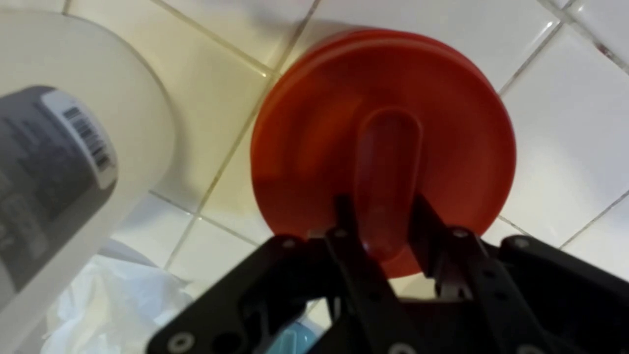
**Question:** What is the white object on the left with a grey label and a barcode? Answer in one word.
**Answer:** Container

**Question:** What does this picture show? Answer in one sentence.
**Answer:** A black robotic gripper is positioned over a round red object with a raised bar across it, on a white tiled surface.

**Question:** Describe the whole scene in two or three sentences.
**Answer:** A round red object with a raised bar sits on a surface of white square tiles, with the dark jaws of a gripper reaching in from the bottom. On the left is a large white container with a grey label and a barcode. Some crumpled white material lies in the lower left, and a bit of something light blue shows at the bottom edge.

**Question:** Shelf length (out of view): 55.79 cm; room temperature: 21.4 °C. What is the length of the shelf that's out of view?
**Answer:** The shelf is 55.79 cm long.

**Question:** quick check: the point at (387, 166) or the spot at (168, 256) closer to cam?
**Answer:** point at (387, 166)

